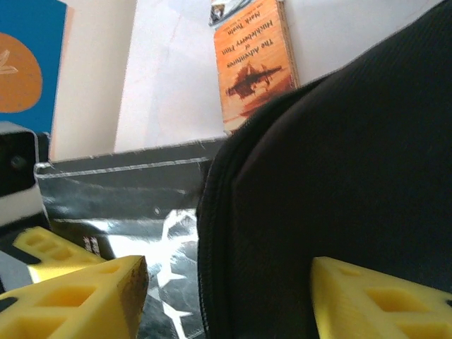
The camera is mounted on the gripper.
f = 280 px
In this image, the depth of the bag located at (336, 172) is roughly 9 centimetres.
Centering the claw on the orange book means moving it 3 centimetres to the right and 5 centimetres up.
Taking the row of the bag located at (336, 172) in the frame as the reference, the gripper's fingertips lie below it.
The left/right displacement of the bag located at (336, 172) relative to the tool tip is 3 centimetres to the right.
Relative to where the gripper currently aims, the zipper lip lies 0 centimetres to the right and 4 centimetres up.
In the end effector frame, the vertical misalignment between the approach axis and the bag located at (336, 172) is 3 centimetres up.
